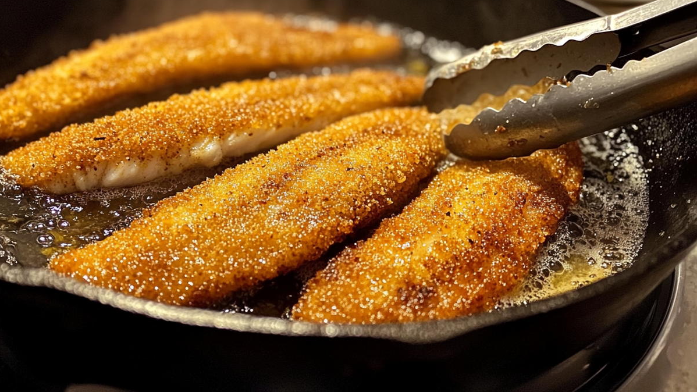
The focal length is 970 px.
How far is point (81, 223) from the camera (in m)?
0.32
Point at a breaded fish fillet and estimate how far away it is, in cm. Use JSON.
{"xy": [199, 128], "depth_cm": 34.8}
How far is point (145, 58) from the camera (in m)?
0.39
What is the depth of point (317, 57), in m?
0.42
